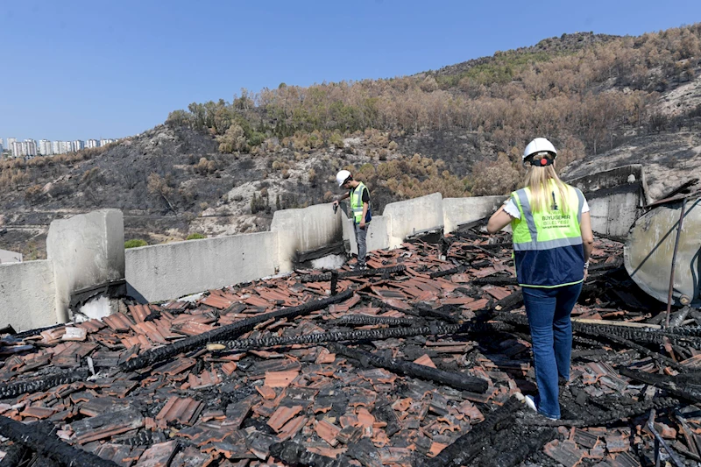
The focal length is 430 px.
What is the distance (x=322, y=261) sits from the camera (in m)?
9.11

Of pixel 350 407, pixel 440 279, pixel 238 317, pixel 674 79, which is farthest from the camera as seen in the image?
pixel 674 79

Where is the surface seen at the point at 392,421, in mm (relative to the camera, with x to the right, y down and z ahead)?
(324, 1459, 3344)

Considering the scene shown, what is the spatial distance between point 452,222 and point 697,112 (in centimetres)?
3810

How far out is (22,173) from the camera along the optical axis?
4588cm

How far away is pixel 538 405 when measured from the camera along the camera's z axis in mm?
3359

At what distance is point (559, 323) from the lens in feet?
11.0

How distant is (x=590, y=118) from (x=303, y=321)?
53541 mm

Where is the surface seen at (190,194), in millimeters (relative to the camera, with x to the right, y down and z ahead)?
(-14238, -3511, 38250)

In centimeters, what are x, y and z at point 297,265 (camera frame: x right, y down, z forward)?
(-108, 64, 877)

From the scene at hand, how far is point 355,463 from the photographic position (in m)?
2.88

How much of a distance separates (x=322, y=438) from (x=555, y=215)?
2348 millimetres

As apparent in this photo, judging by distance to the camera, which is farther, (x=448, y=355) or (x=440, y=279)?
(x=440, y=279)

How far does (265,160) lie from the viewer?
4306 cm

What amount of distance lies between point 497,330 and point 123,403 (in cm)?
378

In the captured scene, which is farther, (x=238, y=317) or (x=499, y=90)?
(x=499, y=90)

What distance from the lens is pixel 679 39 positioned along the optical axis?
205 ft

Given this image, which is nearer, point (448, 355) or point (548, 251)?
point (548, 251)

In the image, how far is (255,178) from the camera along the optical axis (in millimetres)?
39625

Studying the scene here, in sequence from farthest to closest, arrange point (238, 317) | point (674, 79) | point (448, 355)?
point (674, 79)
point (238, 317)
point (448, 355)

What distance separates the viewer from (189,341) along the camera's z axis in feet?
15.2

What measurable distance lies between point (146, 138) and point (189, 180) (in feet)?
43.1

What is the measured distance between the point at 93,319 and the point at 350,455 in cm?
430
